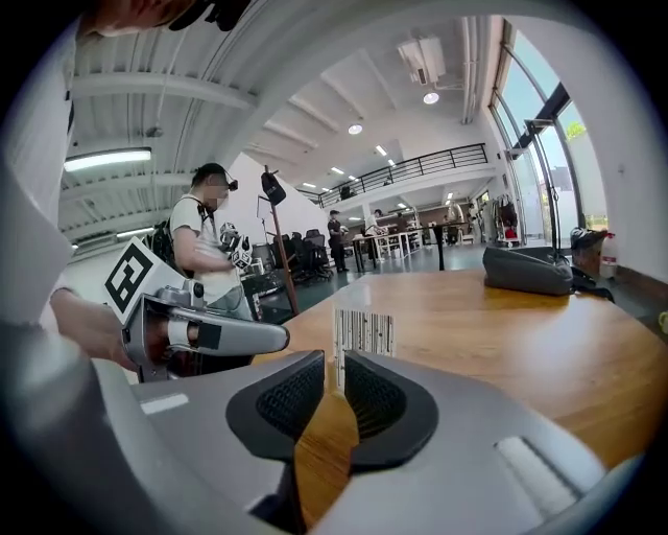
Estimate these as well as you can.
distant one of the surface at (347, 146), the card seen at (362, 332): the surface at (347, 146)
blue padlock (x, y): can't see any blue padlock
